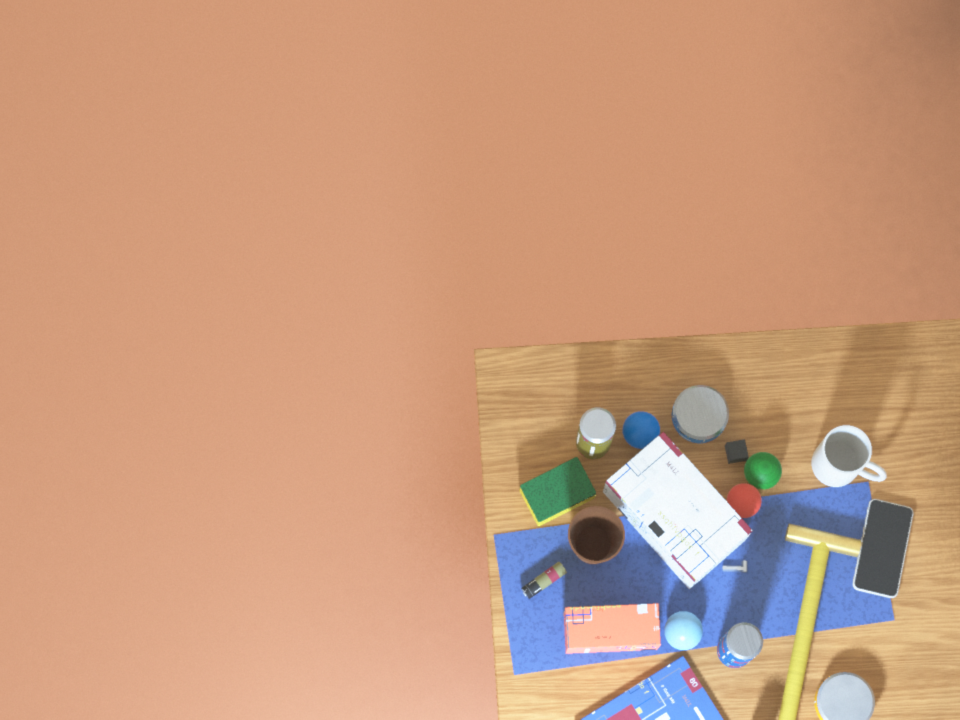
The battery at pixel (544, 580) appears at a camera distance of 3.23 m.
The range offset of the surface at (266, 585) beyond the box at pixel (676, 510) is 0.92 m.
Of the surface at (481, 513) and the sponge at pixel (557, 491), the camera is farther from the surface at (481, 513).
